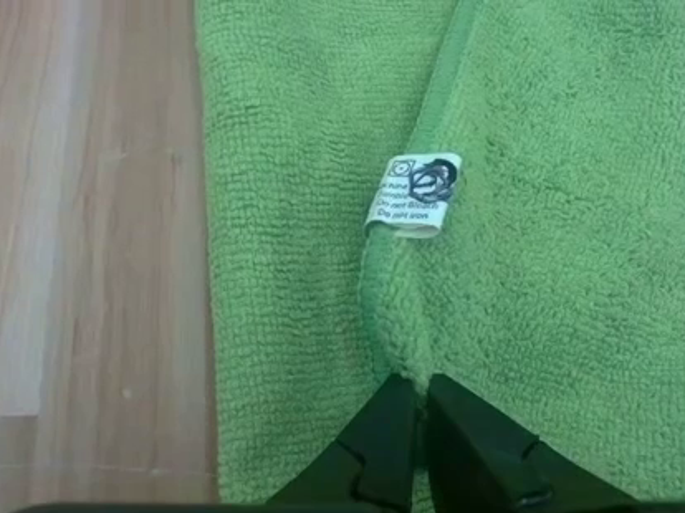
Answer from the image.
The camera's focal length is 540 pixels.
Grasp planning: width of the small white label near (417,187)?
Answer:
The small white label near (417,187) is approximately 1.7 cm in width.
